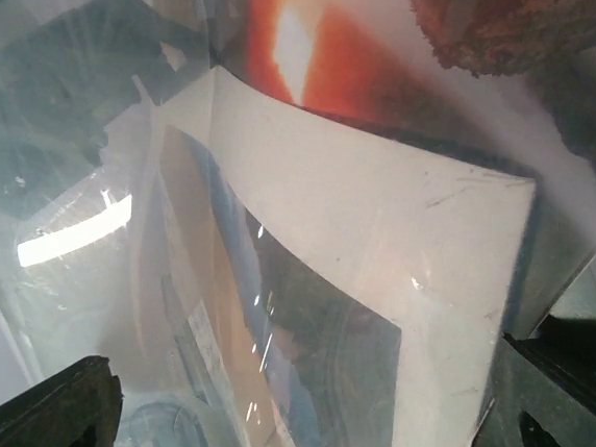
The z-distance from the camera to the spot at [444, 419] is twelve centimetres.
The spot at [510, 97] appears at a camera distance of eight centimetres.
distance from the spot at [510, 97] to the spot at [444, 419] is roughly eight centimetres
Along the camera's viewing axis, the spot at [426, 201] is ten centimetres out.
